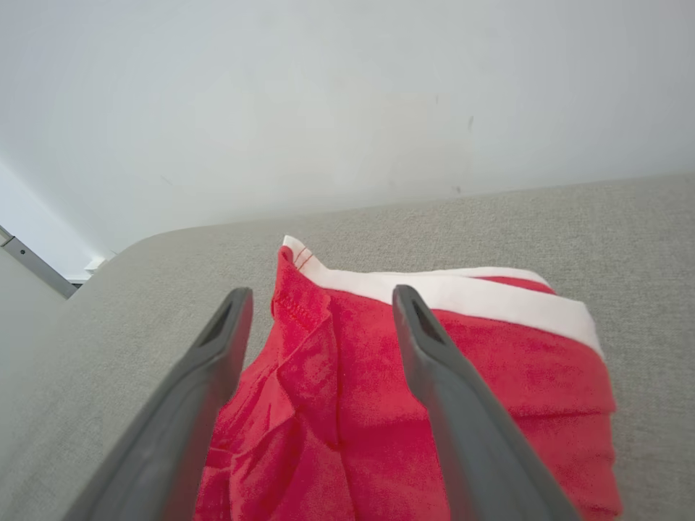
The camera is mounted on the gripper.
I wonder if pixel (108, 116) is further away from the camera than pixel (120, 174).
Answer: No
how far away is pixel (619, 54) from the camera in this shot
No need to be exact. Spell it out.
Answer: Fourteen inches
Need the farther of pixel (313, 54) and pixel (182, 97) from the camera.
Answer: Pixel (182, 97)
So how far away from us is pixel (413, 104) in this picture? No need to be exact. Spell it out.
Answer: Eighteen inches
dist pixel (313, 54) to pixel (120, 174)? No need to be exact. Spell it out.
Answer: Twenty-one inches
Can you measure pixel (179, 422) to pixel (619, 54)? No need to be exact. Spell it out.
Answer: Eighteen inches
